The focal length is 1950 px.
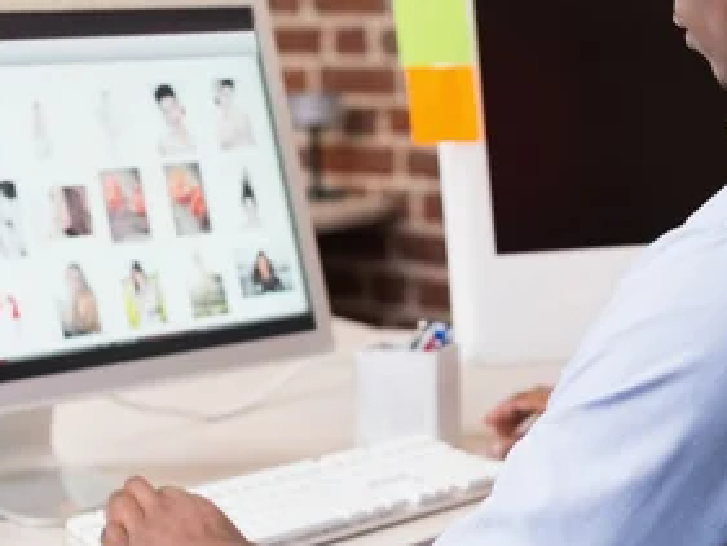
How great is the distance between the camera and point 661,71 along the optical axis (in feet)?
7.02

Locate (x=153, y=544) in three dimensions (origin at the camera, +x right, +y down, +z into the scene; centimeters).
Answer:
(-16, 20, 148)

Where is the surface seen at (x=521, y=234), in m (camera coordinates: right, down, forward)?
(0.17, -0.04, 2.11)

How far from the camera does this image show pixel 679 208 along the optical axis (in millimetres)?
2173

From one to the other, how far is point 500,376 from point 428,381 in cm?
39

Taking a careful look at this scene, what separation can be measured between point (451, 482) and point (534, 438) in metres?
0.74

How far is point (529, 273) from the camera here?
2112mm

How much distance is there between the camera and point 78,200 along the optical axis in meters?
1.76

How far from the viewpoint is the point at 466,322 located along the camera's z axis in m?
2.13

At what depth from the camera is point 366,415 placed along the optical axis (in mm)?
1957

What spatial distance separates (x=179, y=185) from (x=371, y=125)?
223 cm

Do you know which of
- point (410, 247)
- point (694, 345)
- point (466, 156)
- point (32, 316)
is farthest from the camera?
point (410, 247)

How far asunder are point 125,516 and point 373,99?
257 cm

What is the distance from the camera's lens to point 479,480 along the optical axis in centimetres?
178

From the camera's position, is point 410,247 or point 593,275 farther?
point 410,247

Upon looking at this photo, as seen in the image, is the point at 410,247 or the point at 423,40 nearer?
the point at 423,40

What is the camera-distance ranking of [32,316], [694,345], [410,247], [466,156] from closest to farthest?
[694,345], [32,316], [466,156], [410,247]

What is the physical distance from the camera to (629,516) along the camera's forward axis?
1000 mm

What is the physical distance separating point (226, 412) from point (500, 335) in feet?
1.02

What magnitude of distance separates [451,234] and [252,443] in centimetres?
33

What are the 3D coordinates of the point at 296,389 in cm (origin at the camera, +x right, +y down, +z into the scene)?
(-8, 13, 226)

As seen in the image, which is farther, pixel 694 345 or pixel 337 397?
pixel 337 397

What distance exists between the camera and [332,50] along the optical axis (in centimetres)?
408
